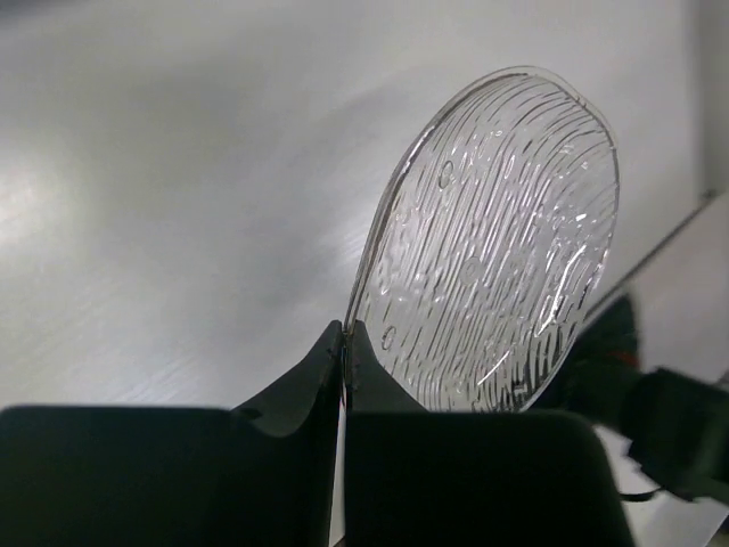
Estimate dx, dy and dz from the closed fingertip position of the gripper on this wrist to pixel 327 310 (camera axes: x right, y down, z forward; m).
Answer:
(-0.018, 0.005, 0.142)

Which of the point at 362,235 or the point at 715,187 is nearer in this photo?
the point at 362,235

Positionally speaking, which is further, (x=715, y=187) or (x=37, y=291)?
(x=715, y=187)

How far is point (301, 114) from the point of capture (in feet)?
0.846

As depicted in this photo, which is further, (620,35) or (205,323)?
(620,35)

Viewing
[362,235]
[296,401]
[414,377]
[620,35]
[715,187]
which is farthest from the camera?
[715,187]

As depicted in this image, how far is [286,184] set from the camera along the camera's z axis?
0.261 metres

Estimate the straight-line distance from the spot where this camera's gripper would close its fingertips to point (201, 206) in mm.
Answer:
134

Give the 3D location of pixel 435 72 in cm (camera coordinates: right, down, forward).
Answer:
(4.8, -13.8, 29.9)

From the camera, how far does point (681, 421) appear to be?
324 mm

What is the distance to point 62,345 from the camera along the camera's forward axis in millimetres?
219

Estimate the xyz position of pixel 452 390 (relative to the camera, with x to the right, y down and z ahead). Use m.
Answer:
(0.035, 0.045, 0.179)

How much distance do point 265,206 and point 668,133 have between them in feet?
1.421

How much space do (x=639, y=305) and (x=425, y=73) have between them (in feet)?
1.204

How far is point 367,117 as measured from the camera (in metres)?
0.280

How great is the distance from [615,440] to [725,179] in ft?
1.055

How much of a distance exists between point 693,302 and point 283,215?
1.791 feet

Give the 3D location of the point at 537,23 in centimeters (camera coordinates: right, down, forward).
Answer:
(13.1, -19.3, 33.7)

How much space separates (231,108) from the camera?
0.238 m

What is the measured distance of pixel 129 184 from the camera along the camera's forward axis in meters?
0.220

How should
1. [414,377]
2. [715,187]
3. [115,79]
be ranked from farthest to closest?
1. [715,187]
2. [115,79]
3. [414,377]

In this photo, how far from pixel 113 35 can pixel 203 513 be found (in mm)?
241

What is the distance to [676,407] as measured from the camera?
0.330 meters

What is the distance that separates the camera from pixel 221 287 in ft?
0.834

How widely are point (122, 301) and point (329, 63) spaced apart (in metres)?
0.176

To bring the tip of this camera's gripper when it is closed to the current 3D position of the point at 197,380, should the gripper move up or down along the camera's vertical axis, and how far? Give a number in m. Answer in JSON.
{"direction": "down", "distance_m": 0.042}

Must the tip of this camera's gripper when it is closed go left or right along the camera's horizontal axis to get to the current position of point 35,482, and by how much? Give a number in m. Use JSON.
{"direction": "left", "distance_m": 0.017}
